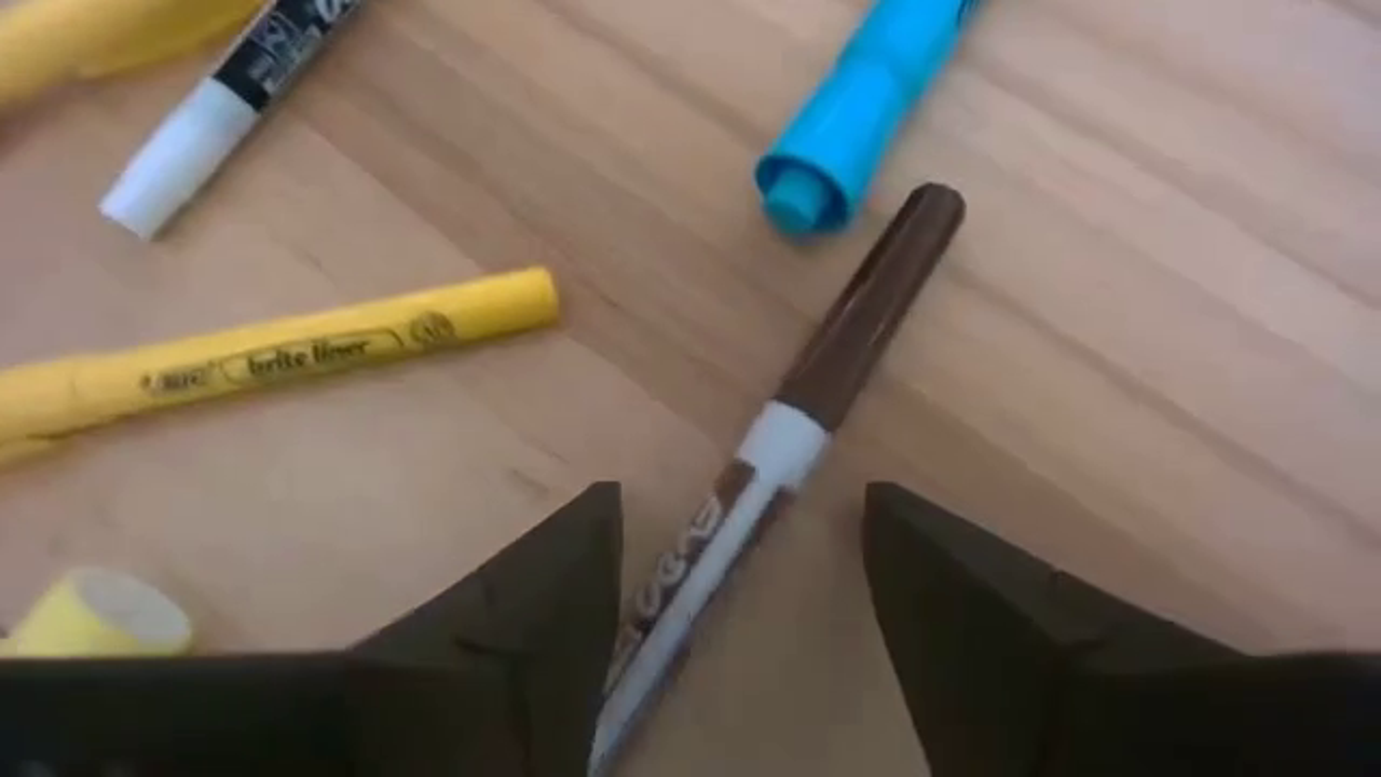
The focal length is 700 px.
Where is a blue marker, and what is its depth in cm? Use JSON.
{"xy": [868, 98], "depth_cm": 11.4}
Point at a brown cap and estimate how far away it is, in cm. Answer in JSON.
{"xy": [874, 305], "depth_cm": 11.1}
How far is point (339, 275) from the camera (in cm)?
12.3
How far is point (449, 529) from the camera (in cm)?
11.2
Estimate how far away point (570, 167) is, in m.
0.128
